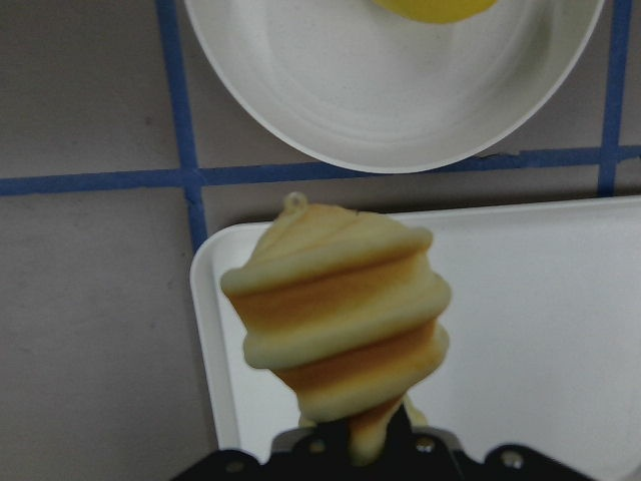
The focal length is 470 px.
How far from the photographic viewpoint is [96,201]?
0.880 feet

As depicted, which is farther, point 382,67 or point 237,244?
point 237,244

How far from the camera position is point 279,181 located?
267 mm

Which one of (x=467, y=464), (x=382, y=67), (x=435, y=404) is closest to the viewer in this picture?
(x=467, y=464)

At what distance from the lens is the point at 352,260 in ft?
0.371

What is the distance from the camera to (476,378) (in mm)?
302

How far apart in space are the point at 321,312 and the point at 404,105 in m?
0.167

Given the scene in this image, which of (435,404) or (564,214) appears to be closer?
(564,214)

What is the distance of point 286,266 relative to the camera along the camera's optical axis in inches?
4.43

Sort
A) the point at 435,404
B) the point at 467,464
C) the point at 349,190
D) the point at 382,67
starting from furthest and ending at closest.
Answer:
1. the point at 435,404
2. the point at 349,190
3. the point at 382,67
4. the point at 467,464

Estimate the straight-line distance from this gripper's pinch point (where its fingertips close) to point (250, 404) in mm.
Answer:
168

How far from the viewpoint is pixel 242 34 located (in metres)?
0.234

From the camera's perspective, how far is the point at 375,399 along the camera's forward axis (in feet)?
0.376

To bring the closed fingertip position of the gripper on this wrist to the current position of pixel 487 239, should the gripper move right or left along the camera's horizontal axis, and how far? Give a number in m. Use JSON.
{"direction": "right", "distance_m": 0.085}

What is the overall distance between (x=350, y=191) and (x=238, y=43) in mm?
98

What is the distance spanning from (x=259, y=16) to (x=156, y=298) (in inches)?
6.78

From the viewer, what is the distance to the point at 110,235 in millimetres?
274

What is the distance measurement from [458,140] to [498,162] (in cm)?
4.0

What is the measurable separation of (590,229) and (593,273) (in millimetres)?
28

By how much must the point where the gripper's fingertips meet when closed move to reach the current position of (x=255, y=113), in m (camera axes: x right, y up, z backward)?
(-0.044, 0.120, -0.068)

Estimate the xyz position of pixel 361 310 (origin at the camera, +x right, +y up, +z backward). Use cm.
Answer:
(0.9, -1.7, -11.5)

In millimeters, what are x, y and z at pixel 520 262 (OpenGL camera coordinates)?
(118, -13, -279)

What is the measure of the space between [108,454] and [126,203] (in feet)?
0.590

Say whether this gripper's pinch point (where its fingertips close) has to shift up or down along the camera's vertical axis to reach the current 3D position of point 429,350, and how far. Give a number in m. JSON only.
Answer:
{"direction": "up", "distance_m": 0.030}

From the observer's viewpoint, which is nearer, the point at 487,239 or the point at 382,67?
the point at 382,67

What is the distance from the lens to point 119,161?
0.858 feet

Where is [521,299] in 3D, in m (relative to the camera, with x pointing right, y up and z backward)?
(0.122, -0.036, -0.286)
